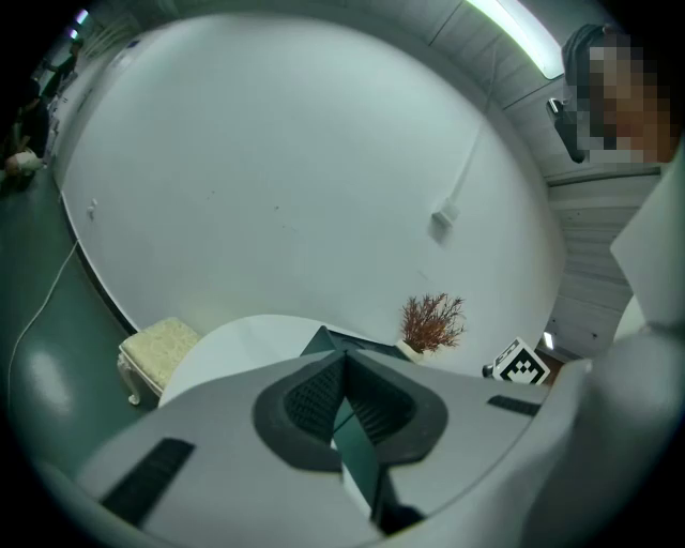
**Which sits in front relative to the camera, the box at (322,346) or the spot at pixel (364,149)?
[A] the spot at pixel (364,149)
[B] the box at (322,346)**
[B]

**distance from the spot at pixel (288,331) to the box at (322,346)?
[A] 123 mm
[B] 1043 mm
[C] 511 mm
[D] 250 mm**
[A]

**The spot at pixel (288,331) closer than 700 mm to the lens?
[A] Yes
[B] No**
[A]

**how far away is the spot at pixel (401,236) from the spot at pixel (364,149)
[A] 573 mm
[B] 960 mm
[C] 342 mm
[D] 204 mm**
[C]

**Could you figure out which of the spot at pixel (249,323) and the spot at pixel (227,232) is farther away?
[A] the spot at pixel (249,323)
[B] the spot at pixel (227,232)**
[B]

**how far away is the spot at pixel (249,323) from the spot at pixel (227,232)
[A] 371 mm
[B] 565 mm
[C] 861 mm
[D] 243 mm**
[A]

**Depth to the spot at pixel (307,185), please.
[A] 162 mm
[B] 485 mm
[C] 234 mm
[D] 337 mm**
[B]

